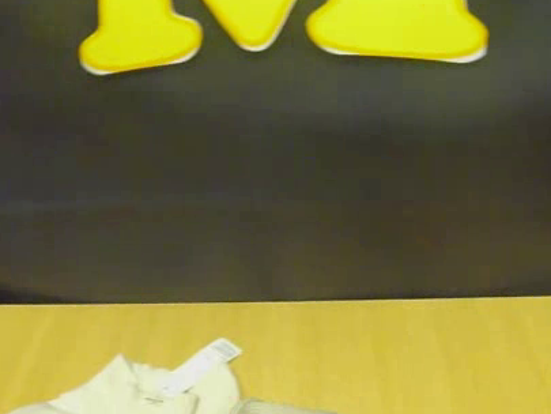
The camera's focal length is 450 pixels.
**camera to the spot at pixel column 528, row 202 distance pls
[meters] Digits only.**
0.455

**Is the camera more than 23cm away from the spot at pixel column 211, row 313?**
Yes.

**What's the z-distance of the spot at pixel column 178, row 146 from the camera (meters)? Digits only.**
0.445

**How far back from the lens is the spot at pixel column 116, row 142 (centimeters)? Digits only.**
44.5

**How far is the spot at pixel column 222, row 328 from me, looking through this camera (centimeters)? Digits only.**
51.8

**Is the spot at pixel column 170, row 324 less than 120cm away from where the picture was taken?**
Yes.

